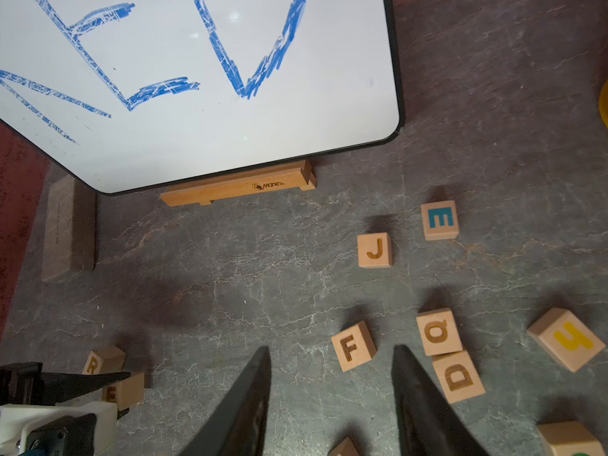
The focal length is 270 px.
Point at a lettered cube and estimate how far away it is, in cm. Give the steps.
Position in the image: (560, 332)
Edges: (549, 355), (581, 323)
Size in the image = sqrt((581 - 549)^2 + (355 - 323)^2) = 45 px
True size ≈ 3.2 cm
Distance from the camera = focal length * true size / size in the image = 270 * 3.2 / 45 = 19.2 cm
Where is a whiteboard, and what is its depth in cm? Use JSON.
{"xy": [159, 79], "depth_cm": 23.4}
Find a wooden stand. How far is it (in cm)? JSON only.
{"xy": [286, 175], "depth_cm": 27.3}
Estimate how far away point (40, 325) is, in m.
0.440
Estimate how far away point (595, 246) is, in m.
0.224
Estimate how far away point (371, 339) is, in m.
0.264
